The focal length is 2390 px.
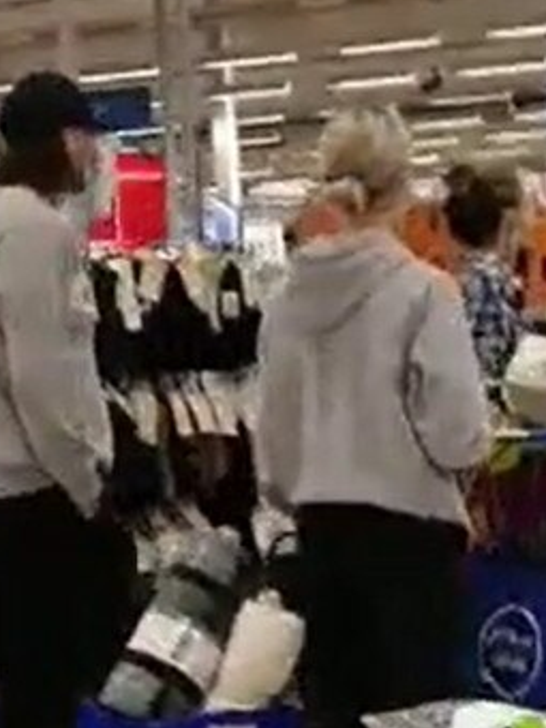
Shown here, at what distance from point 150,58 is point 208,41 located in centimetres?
174

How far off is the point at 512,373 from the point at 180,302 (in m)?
0.84

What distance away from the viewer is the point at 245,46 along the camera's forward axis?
2319cm

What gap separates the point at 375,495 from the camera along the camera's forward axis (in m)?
4.05

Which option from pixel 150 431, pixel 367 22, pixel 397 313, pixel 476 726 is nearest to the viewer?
pixel 476 726

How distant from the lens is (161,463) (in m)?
5.30

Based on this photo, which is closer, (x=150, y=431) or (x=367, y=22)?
(x=150, y=431)

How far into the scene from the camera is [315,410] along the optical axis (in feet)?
13.5

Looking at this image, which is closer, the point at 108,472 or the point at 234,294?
the point at 108,472

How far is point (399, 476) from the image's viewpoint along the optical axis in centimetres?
405

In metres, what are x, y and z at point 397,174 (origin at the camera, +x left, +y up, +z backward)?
(-0.22, 0.33, -4.14)

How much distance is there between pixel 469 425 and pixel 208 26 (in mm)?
17272

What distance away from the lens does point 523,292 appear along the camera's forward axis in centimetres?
608

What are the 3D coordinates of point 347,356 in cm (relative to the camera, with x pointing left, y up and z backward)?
(-13, 1, -409)

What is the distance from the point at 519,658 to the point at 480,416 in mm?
1672

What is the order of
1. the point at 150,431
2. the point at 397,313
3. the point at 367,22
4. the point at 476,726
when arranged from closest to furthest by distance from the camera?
1. the point at 476,726
2. the point at 397,313
3. the point at 150,431
4. the point at 367,22

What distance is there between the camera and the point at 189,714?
4.16 m

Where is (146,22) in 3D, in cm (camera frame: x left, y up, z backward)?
(118, 320, -2242)

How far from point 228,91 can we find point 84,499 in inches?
771

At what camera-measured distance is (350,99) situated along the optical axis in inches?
1039

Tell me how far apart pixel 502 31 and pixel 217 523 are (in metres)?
17.3

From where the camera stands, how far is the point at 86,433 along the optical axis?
14.4ft

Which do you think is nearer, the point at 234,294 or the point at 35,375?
the point at 35,375
